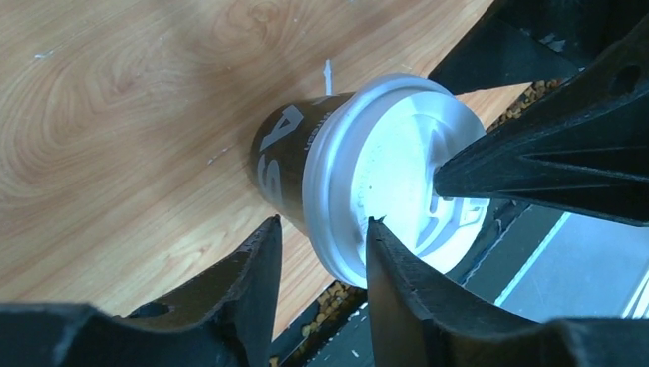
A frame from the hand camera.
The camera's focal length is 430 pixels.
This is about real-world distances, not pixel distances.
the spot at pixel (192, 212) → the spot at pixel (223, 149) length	3.7 cm
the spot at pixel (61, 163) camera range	19.0 cm
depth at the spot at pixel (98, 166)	19.8 cm
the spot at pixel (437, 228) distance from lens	17.8 cm
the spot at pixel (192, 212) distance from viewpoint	22.7 cm
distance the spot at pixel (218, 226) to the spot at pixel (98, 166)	6.8 cm
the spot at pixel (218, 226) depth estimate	23.7 cm
